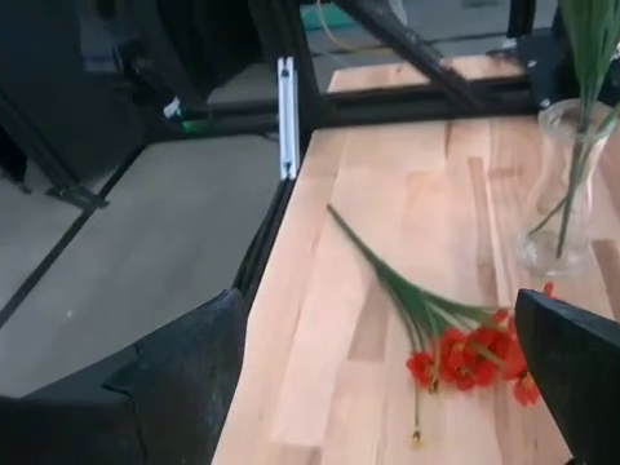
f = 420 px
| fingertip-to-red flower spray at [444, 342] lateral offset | right by 0.06 metres |
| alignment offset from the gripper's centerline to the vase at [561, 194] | right by 0.16 metres / down by 0.03 metres |
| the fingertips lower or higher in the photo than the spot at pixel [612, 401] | higher |
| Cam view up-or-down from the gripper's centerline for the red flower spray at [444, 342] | down |
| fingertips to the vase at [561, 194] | 0.27 metres |
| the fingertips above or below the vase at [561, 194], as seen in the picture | below |
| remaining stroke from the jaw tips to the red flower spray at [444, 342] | 0.16 metres |
